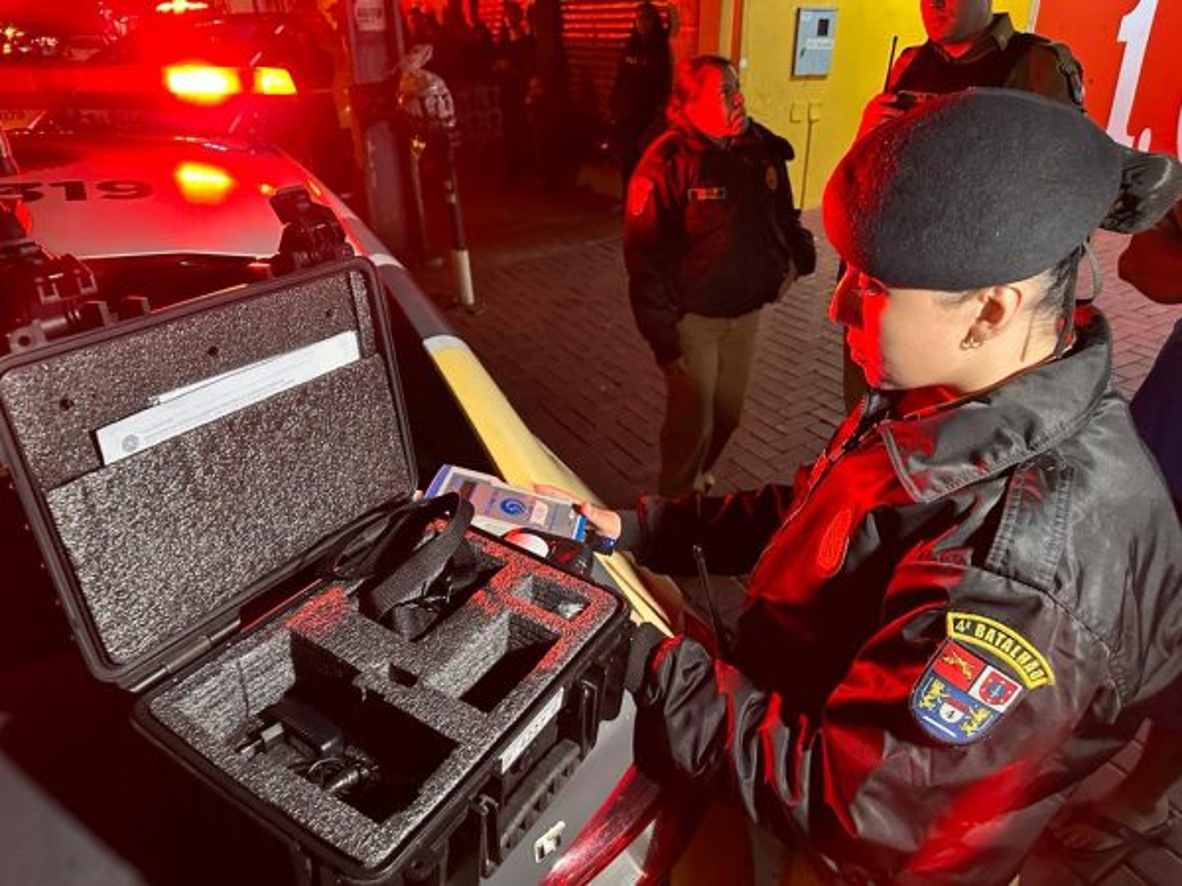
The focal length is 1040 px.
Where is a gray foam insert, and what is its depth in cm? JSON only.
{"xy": [389, 694], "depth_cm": 97.2}
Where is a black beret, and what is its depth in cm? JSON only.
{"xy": [974, 191], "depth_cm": 91.7}
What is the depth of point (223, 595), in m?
1.062
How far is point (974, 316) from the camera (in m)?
0.966
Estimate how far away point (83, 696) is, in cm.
116.7
